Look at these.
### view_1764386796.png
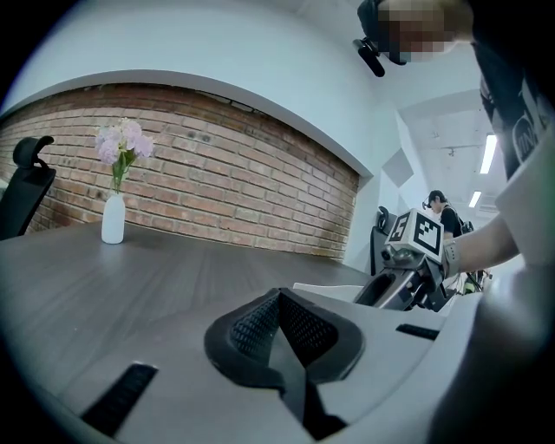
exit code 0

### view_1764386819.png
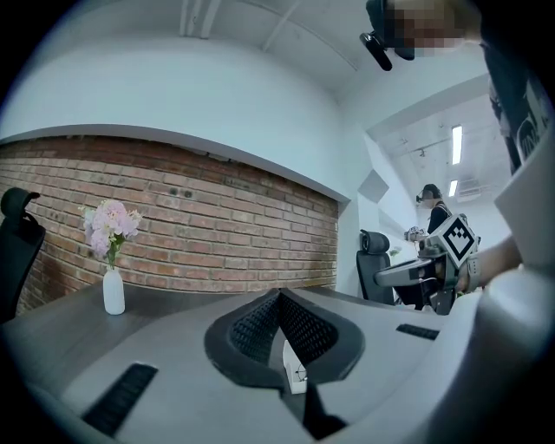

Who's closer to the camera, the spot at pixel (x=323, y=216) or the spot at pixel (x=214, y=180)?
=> The spot at pixel (x=214, y=180)
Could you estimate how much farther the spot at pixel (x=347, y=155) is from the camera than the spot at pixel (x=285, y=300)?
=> Around 93cm
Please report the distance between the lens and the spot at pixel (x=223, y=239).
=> Around 60cm
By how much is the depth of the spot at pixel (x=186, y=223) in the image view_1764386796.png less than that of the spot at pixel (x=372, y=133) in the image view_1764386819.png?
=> 50cm
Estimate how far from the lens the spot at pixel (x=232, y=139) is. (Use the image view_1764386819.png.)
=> Around 55cm
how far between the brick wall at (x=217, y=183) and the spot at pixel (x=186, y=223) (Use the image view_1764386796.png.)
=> Around 22cm
